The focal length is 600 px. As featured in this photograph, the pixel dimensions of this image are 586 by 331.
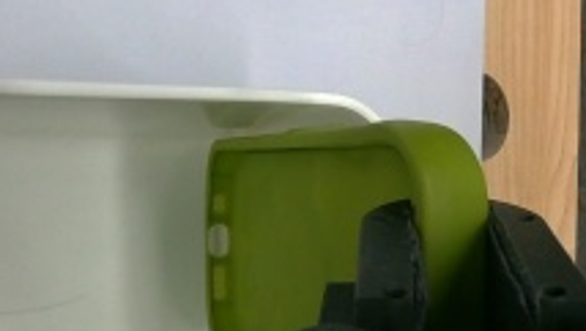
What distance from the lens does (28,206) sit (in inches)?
8.41

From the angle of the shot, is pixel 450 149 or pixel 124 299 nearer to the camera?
pixel 450 149

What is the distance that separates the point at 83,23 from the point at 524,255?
0.613 ft

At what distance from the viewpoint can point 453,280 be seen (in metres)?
0.089

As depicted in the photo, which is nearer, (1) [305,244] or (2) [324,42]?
(1) [305,244]

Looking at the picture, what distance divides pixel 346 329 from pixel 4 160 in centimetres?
17.1

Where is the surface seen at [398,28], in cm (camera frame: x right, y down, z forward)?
(4.9, -6.3, 27.5)

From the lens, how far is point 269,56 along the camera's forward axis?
0.250 metres

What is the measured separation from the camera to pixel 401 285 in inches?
2.99

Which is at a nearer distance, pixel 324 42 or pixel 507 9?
pixel 324 42

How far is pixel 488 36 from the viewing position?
1.056 ft

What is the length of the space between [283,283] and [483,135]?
0.179 metres

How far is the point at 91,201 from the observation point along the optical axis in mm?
221

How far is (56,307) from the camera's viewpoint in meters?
0.216

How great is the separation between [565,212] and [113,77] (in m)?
0.264

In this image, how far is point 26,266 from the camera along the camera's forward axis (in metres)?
0.213

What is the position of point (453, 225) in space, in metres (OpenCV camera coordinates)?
(0.025, 0.009, 0.091)
